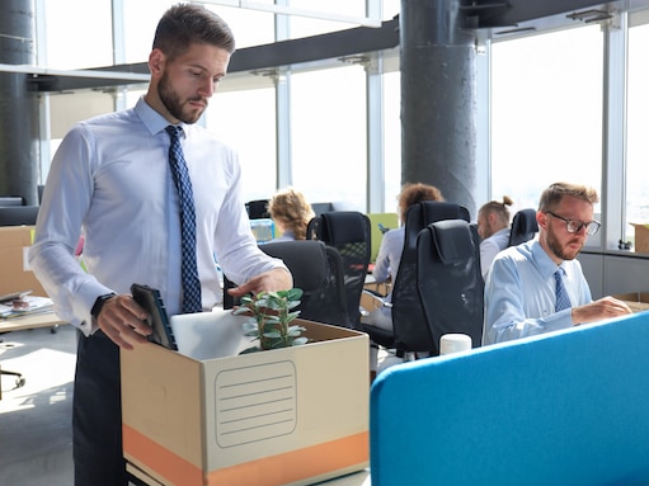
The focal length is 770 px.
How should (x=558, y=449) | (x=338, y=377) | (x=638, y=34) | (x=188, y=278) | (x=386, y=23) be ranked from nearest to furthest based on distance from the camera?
(x=558, y=449) → (x=338, y=377) → (x=188, y=278) → (x=638, y=34) → (x=386, y=23)

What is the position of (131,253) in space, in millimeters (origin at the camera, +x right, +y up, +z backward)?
(-455, -24, -1827)

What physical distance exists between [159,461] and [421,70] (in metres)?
5.76

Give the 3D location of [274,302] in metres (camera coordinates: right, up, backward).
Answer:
(-0.09, -0.11, -1.44)

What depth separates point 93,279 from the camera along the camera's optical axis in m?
1.62

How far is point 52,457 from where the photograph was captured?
13.2 feet

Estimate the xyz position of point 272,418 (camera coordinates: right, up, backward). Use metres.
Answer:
(-0.09, -0.30, -1.32)

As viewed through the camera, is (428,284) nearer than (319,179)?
Yes

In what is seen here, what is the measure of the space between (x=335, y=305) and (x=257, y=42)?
6.35 meters

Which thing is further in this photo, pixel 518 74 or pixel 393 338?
pixel 518 74

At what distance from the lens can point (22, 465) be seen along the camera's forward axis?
3918 mm

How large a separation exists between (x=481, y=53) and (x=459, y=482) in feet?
22.1

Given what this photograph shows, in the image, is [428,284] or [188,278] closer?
[188,278]

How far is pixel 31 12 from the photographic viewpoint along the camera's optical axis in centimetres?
1119

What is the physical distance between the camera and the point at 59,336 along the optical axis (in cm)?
695

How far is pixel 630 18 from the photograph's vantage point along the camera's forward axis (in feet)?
21.1

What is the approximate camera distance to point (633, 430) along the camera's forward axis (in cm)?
128

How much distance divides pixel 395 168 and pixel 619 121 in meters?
2.96

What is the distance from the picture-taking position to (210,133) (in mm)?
2010

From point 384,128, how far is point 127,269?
7.39 m

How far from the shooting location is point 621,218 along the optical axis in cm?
669

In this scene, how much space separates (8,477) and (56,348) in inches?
110

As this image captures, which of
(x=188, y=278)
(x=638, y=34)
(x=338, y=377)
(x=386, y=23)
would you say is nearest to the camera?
(x=338, y=377)
